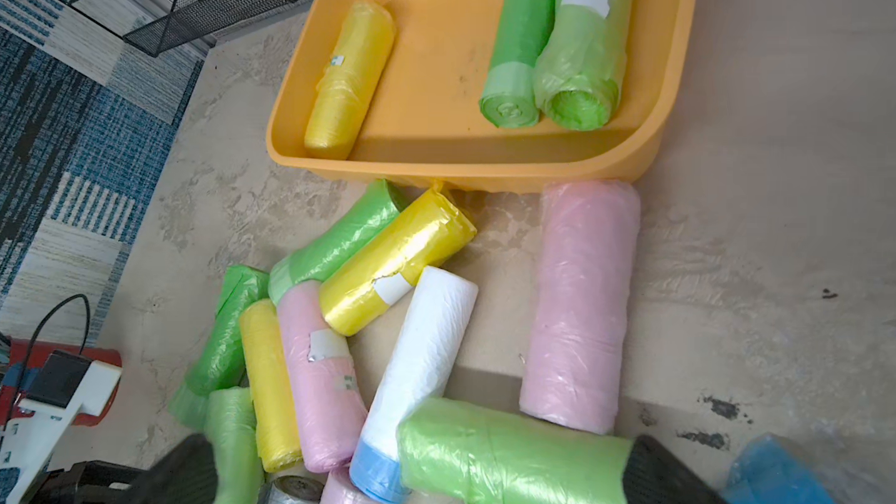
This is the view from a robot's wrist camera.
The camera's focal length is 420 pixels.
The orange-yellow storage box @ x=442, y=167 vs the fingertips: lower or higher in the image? Higher
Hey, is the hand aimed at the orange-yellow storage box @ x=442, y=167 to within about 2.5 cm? Yes
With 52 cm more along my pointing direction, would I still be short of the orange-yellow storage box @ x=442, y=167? No
